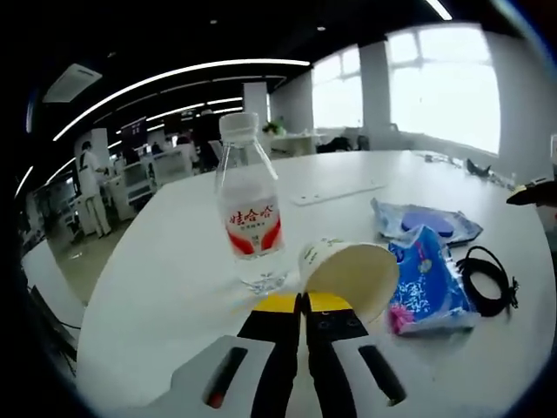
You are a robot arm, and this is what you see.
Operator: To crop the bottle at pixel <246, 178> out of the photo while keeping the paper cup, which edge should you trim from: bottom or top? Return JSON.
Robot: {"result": "top"}
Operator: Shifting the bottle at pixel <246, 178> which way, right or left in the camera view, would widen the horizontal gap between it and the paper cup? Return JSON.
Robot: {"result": "left"}
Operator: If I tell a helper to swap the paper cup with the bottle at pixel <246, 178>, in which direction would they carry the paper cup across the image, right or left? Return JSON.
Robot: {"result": "left"}
